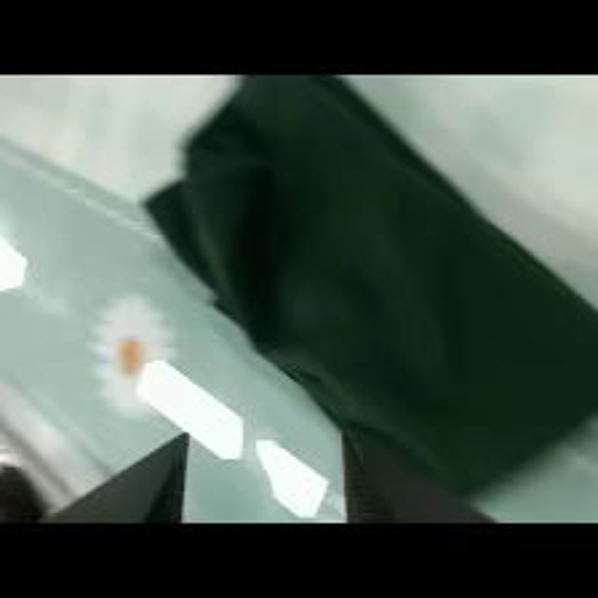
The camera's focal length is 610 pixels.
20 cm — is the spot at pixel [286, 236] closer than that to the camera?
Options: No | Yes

No

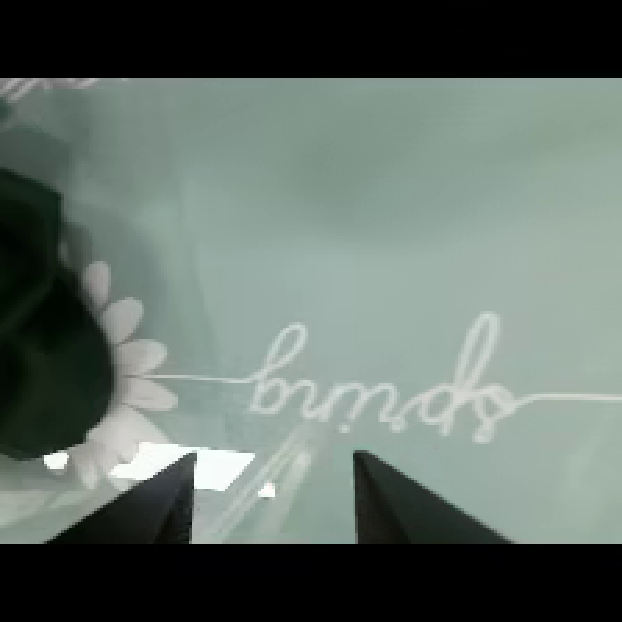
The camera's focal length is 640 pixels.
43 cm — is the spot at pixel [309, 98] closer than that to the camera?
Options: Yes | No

Yes

